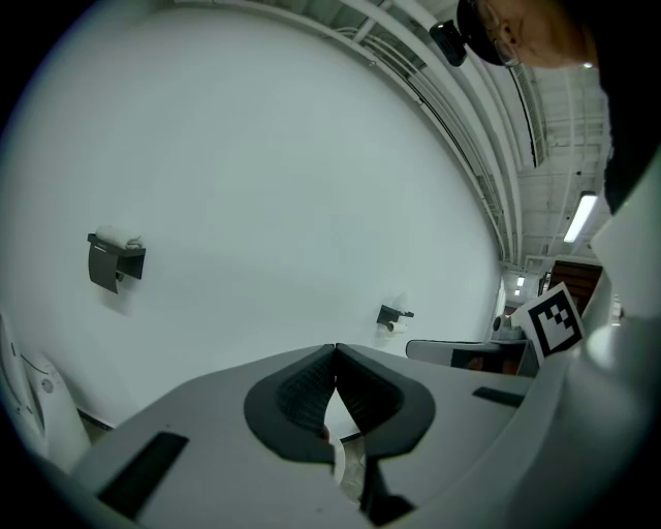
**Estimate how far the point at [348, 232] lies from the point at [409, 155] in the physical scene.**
66.4 centimeters

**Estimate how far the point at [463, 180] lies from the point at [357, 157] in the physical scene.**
134.7 centimeters

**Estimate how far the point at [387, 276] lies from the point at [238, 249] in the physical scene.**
64.3 centimeters

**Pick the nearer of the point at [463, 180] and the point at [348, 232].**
the point at [348, 232]

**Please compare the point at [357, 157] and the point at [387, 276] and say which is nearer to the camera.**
the point at [357, 157]

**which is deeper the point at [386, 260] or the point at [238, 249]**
the point at [386, 260]

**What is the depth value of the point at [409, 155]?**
75.0 centimeters

